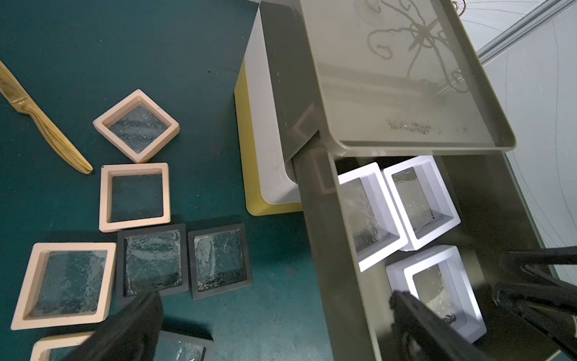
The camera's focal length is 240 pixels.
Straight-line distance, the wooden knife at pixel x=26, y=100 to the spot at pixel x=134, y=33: 16.1 centimeters.
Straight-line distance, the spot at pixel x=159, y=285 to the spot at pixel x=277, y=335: 14.8 centimeters.
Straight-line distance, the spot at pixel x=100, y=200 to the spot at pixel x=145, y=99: 13.2 centimeters.
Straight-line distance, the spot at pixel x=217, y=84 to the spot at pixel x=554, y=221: 79.5 centimeters.
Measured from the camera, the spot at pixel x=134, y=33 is 33.9 centimeters away.
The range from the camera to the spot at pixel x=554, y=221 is 59.0 centimeters.
